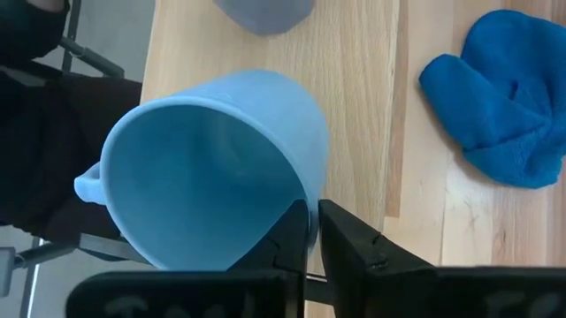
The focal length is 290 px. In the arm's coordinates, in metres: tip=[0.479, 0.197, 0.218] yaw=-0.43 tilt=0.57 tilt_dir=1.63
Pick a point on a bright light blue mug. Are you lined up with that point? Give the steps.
Bright light blue mug: pixel (215, 155)
Spot straight below the gripper: (351, 203)
Error right in the image: about -0.062 m
Error up in the image: about 0.028 m
Image right, in the arm's axes = (cos(yaw), sin(yaw)) = (cos(-0.43), sin(-0.43)) = (0.909, -0.417)
Image up, in the arm's axes = (-sin(yaw), cos(yaw)) = (0.417, 0.909)
Move = error right * image right + error up * image up = -0.062 * (0.909, -0.417) + 0.028 * (0.417, 0.909) = (-0.045, 0.051) m
New position = tip + move = (0.479, 0.197) + (-0.045, 0.051) = (0.434, 0.248) m
Distance to move = sqrt((-0.045)^2 + 0.051^2) = 0.068 m
Lined up (within 0.02 m)? 0.068 >= 0.02, so no
